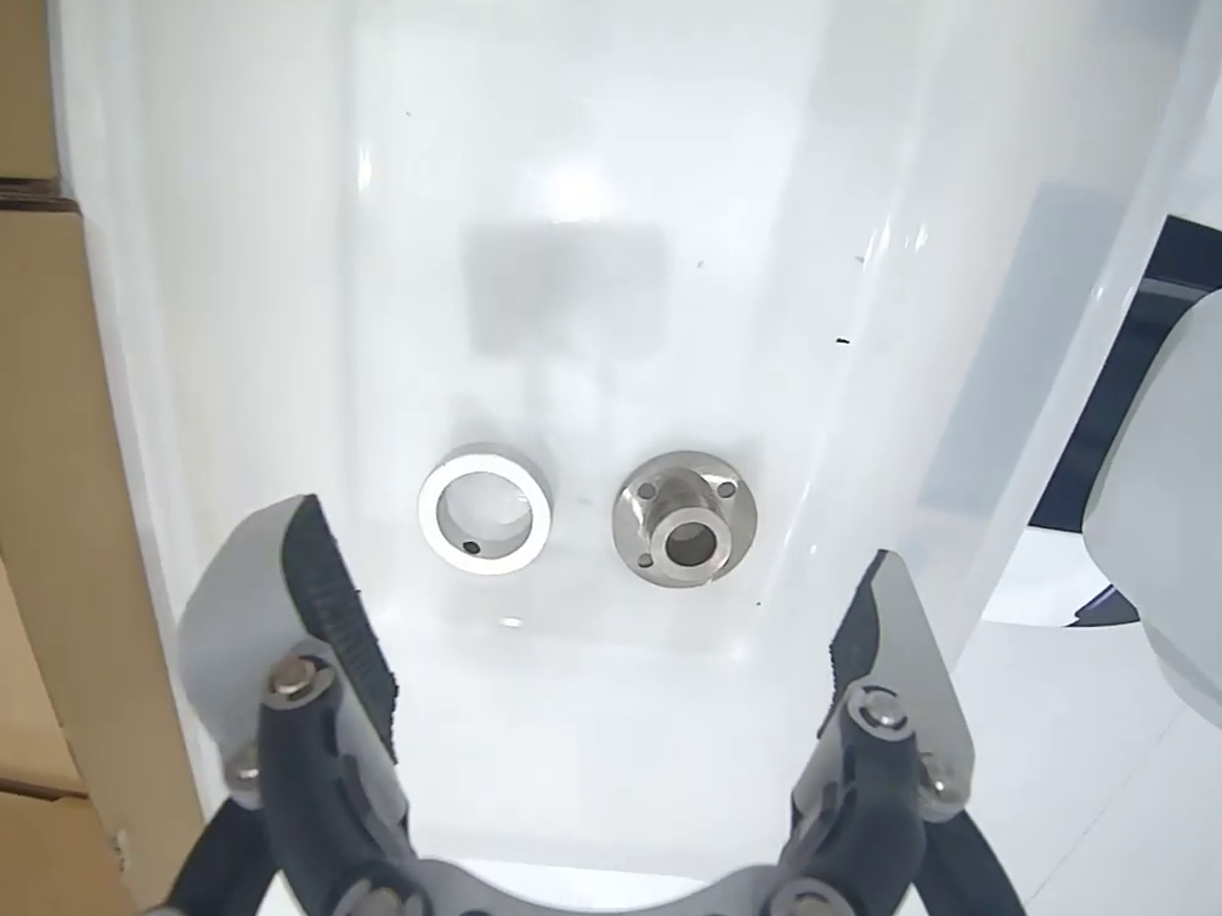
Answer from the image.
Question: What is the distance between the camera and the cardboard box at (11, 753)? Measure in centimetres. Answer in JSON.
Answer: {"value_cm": 29.0}

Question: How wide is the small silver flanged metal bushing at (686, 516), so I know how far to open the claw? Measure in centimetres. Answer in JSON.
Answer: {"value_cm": 5.5}

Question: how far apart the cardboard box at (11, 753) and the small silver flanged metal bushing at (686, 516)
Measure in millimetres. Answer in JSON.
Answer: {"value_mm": 377}

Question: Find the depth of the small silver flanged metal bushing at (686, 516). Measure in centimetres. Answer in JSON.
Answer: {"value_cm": 20.7}

